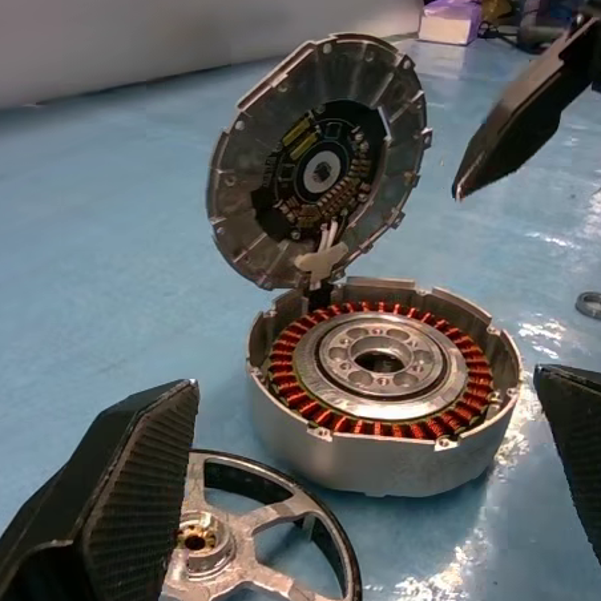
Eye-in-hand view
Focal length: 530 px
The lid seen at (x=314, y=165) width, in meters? 0.086m
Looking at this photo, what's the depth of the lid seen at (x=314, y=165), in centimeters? 17.4cm
